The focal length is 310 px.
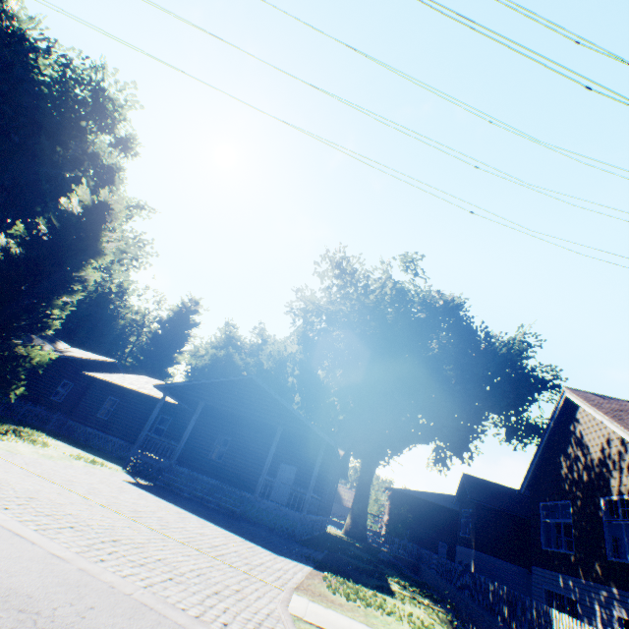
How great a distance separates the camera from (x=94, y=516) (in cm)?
662

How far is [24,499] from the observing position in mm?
5949

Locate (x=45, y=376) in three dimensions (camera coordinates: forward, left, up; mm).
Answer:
(23734, 20285, -4710)

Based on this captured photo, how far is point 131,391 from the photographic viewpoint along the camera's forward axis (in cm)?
2489

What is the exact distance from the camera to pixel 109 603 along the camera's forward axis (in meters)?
3.65

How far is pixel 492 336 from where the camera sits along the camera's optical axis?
33.0m

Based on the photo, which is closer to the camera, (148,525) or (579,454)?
(148,525)

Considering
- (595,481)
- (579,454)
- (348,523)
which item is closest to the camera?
(595,481)

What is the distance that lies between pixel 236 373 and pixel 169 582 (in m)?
63.8

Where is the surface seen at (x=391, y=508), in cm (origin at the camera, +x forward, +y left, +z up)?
(4566, -1120, -2818)

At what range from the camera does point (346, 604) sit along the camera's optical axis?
7.36m

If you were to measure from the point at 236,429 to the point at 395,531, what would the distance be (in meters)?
31.1

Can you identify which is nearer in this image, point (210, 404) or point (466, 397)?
point (210, 404)

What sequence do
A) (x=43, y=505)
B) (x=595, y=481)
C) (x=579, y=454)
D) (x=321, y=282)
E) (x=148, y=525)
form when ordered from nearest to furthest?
(x=43, y=505) < (x=148, y=525) < (x=595, y=481) < (x=579, y=454) < (x=321, y=282)

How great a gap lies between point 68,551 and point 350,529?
3217cm

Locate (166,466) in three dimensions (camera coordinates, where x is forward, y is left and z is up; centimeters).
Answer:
(1677, 789, -809)

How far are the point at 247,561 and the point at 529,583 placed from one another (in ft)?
87.4

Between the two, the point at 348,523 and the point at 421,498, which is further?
the point at 421,498

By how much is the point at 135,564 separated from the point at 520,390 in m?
33.8

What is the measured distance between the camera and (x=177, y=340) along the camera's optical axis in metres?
51.5

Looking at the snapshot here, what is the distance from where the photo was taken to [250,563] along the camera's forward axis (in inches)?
306

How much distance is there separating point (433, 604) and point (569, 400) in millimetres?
11384

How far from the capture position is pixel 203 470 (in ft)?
69.2
